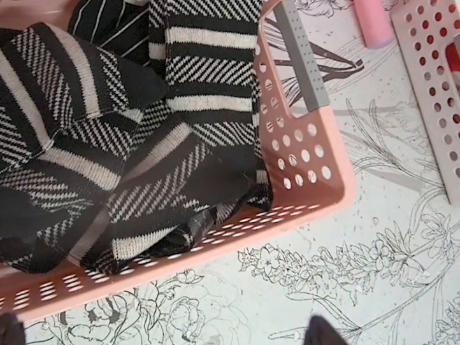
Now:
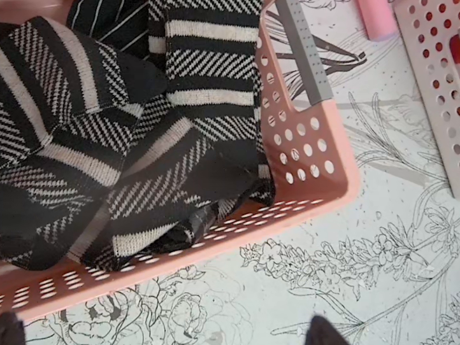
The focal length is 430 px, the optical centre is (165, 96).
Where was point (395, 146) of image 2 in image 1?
[392, 153]
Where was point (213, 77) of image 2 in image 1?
[212, 83]
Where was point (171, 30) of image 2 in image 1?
[171, 37]
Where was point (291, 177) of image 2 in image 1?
[289, 183]
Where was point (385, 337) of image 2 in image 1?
[381, 342]
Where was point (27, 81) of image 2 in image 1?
[28, 86]
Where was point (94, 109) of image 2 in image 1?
[95, 114]
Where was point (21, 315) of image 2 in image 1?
[22, 317]
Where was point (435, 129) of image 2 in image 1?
[431, 136]
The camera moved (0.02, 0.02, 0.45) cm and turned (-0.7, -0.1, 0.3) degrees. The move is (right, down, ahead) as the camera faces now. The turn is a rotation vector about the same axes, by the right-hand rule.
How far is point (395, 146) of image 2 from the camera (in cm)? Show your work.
Match in image 1: (392, 153)
Lens distortion: small
Without the rotation = (392, 153) rotated by (0.7, 0.1, -0.3) degrees = (393, 147)
Shift in x = 393 − 395 = -2 px, too small to triangulate
Estimated depth ≈ 40.3 cm
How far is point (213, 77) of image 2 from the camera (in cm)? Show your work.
Match in image 1: (212, 83)
Lens distortion: small
Without the rotation = (212, 83) rotated by (0.7, 0.1, -0.3) degrees = (213, 77)
Shift in x = 213 − 213 = 0 px, too small to triangulate
Estimated depth ≈ 31.1 cm
